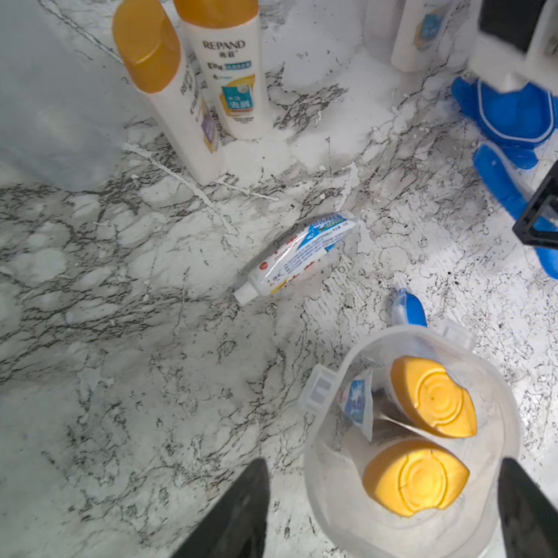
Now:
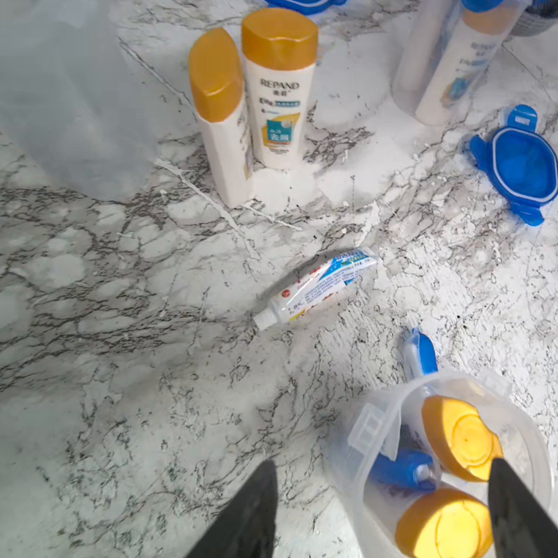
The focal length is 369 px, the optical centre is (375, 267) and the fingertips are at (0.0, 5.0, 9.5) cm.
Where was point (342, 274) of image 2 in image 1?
[321, 241]
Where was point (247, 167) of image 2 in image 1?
[209, 139]
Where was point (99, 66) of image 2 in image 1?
[35, 50]
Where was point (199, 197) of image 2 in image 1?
[171, 177]
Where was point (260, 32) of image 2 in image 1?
out of view
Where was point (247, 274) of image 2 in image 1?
[226, 250]
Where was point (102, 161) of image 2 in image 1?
[69, 152]
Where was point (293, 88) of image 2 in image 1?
[239, 47]
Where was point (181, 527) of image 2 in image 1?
[183, 497]
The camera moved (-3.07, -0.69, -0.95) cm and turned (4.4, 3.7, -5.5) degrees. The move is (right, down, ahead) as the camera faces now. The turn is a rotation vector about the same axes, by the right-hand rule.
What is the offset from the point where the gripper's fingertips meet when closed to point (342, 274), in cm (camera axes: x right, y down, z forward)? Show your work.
Match in image 1: (321, 241)
Lens distortion: small
Corrected for the turn = (321, 241) rotated by (-4.4, -3.7, 5.5) degrees = (298, 263)
Shift in x = 298 - 342 = -44 px
Pixels from centre = 298 - 375 = -77 px
Depth = (focal length * move right - pixels from centre * move ahead) / shift = (369 * (-3.07) - (-77) * (-0.95)) / (-44) = (-1132.83 - 73.15) / (-44) = -1205.98 / (-44) = 27.4 cm
Right of the camera = (x - centre x) * depth / focal length = (342 - 375) * 27.4 / 369 = -2.5 cm
Down from the camera = (y - centre y) * depth / focal length = (274 - 267) * 27.4 / 369 = 0.5 cm
Offset = (right, down, depth) - fingertips = (-2.5, 0.5, 27.4) - (0.0, 5.0, 9.5) = (-2.5, -4.5, 17.9) cm
Would the fingertips close on that exact spot? no
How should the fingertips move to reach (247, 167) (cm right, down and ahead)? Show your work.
Match in image 1: (209, 139)
Lens distortion: small
Corrected for the turn = (209, 139) rotated by (-4.4, -3.7, 5.5) degrees = (196, 150)
Shift in x = 196 - 247 = -51 px
Pixels from centre = 196 - 375 = -179 px
Depth = (focal length * move right - pixels from centre * move ahead) / shift = (369 * (-3.07) - (-179) * (-0.95)) / (-51) = (-1132.83 - 170.05) / (-51) = -1302.88 / (-51) = 25.5 cm
Right of the camera ~ -8.9 cm
Down from the camera ~ -6.5 cm
Offset = (right, down, depth) - fingertips = (-8.9, -6.5, 25.5) - (0.0, 5.0, 9.5) = (-8.9, -11.5, 16.0) cm
Would the fingertips close on that exact spot? no
